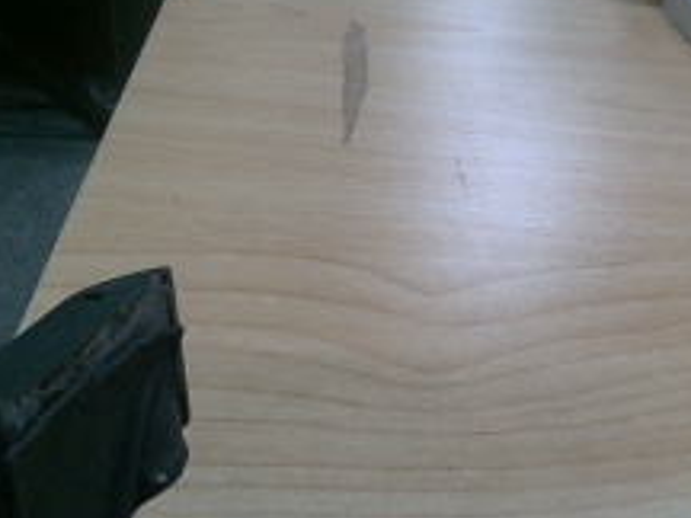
> need distance pixel <273, 388> to pixel <590, 148>
Give it in centimetres. A rough figure will do.
19
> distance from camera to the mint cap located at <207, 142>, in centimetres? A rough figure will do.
mint cap not visible
> Estimate the distance between the camera and the grey scuff located at <350, 75>. Give it in centimetres. A rough figure will do.
33
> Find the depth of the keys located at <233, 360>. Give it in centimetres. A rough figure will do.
not in this picture
